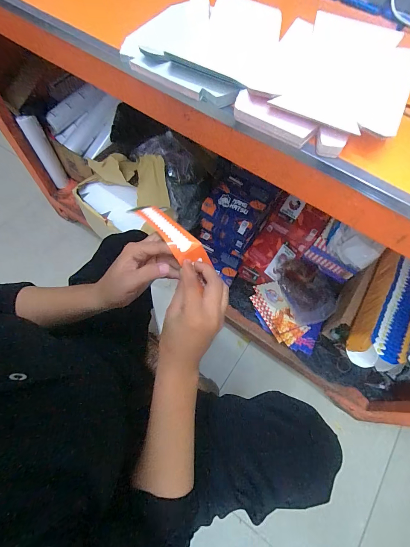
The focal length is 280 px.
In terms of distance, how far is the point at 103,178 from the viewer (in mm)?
962

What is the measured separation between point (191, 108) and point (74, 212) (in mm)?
945

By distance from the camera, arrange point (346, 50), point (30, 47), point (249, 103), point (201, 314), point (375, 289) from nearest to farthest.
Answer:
point (201, 314), point (249, 103), point (346, 50), point (30, 47), point (375, 289)

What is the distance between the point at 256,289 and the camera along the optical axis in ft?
3.057

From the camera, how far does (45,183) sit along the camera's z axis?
113.0 cm

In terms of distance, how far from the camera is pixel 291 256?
1038 millimetres

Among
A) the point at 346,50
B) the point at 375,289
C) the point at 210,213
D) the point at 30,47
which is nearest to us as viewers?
the point at 346,50

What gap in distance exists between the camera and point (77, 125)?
103.8cm

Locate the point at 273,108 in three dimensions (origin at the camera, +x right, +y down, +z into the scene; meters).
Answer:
(0.082, -0.196, 0.331)

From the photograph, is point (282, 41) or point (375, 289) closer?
point (282, 41)

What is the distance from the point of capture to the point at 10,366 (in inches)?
16.14

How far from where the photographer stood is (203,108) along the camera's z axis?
0.369 meters

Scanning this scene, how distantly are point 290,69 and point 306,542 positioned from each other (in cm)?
131.5

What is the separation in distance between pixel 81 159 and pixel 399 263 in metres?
1.114

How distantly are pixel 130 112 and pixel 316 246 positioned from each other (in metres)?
0.806

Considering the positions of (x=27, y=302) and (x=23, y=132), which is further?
(x=23, y=132)

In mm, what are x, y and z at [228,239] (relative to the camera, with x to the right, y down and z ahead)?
(84, -120, 981)

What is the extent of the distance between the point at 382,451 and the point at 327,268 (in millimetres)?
715

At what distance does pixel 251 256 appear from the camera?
0.991 meters

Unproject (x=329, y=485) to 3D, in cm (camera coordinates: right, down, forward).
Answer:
(21.4, 36.2, 47.7)

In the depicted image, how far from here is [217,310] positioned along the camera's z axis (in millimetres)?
295

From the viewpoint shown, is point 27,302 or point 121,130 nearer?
point 27,302

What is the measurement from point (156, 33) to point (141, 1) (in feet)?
1.412
